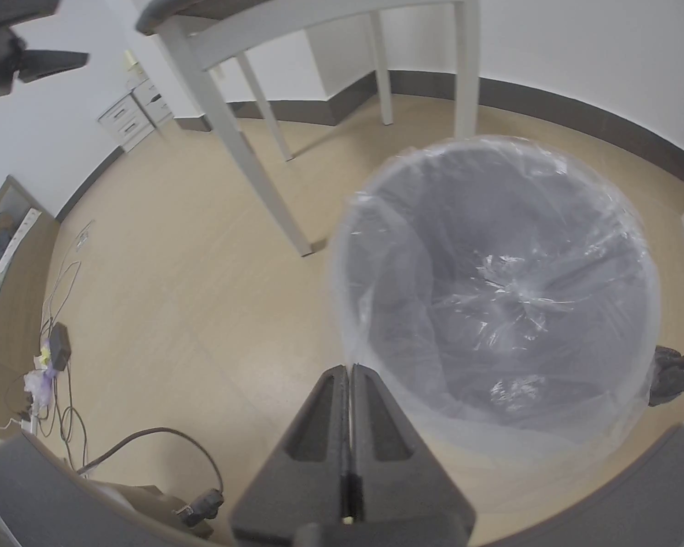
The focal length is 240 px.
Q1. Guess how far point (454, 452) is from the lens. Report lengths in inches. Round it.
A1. roughly 10 inches

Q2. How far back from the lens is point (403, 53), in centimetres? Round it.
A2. roughly 59 centimetres

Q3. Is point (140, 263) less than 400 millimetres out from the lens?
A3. no

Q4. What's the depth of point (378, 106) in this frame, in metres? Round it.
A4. roughly 0.71 metres

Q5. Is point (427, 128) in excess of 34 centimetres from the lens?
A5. yes

